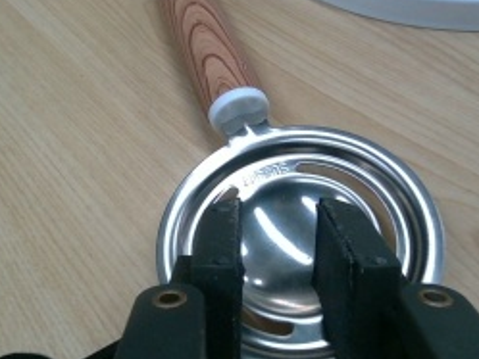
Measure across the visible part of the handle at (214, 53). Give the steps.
Physical span: about 1.9 cm
Opposite edges: (187, 66), (238, 43)
Apparent span = sqrt((238 - 187)^2 + (66 - 43)^2) = 56 px
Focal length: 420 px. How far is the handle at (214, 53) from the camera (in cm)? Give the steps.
Depth = focal length * physical span / apparent span = 420 * 1.9 / 56 = 14.2 cm
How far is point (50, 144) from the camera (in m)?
0.153
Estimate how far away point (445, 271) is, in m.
0.112
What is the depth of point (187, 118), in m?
0.153
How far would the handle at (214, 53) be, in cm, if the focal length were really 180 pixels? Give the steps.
Depth = focal length * physical span / apparent span = 180 * 1.9 / 56 = 6.1 cm
